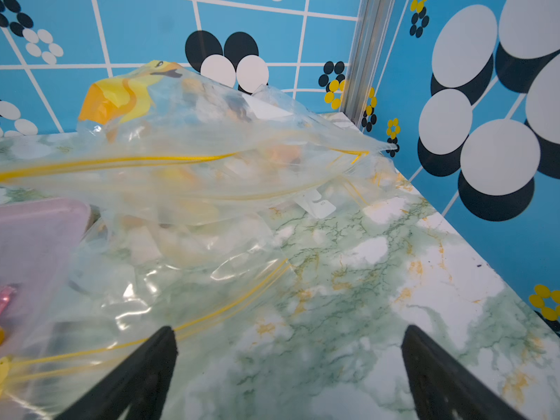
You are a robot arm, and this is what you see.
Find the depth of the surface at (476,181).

28.0 centimetres

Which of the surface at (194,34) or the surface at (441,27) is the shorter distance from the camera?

the surface at (441,27)

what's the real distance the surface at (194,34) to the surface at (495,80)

39.3 centimetres

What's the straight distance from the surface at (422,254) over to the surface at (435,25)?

28.9 centimetres

